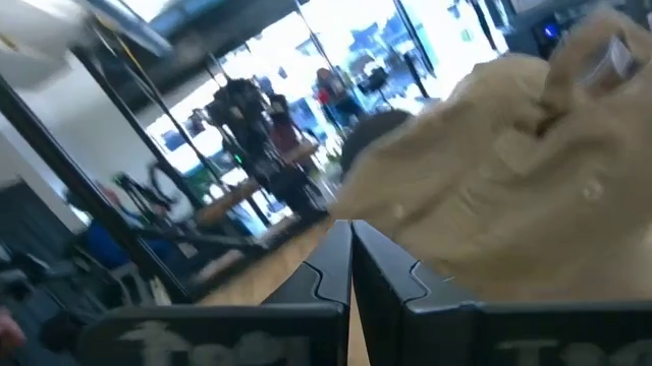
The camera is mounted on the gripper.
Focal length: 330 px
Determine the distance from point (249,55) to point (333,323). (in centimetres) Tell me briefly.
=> Taking depth into account, point (249,55) and point (333,323) are 411 cm apart.
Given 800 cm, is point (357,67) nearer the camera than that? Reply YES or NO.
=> YES
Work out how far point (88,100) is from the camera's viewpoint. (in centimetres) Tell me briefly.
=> From where the picture was taken, point (88,100) is about 299 cm away.
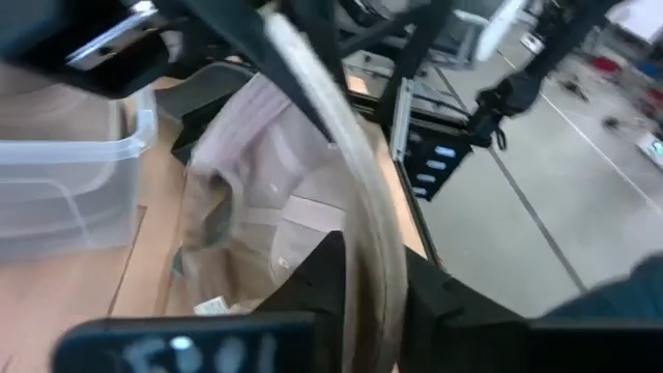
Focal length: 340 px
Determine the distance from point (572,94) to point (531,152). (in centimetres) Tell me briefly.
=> Taking depth into account, point (572,94) and point (531,152) are 155 cm apart.
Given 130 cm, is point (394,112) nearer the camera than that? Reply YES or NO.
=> YES
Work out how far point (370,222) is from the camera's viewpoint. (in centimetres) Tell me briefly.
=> From where the picture was taken, point (370,222) is about 8 cm away.
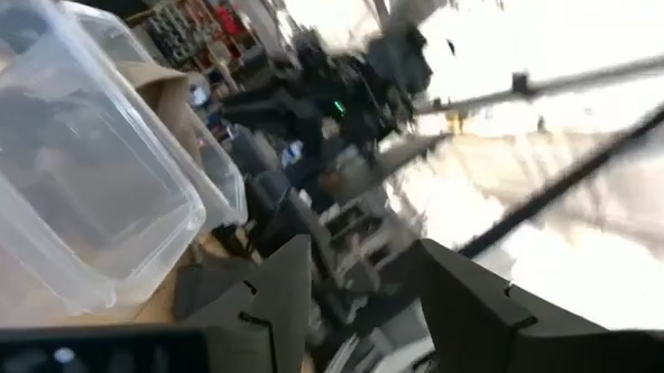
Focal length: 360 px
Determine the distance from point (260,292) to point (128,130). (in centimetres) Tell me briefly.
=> Taking depth into account, point (260,292) and point (128,130) are 30 cm apart.
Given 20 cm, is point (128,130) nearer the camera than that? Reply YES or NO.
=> NO
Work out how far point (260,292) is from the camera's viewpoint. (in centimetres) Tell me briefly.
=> From where the picture was taken, point (260,292) is about 7 cm away.
